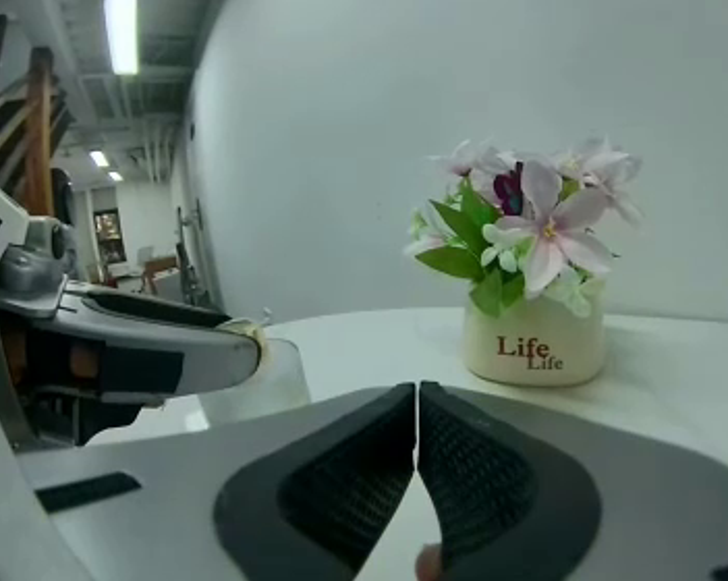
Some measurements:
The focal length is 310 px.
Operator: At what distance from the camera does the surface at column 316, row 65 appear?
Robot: Close to 654 mm.
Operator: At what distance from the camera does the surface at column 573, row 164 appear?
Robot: Close to 144 mm.
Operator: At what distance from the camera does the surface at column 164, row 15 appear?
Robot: Close to 1659 mm.
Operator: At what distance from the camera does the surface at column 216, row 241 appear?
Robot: Close to 2315 mm.
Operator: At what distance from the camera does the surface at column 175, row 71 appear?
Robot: Close to 2237 mm.
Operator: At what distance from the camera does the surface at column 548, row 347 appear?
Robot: Close to 204 mm.
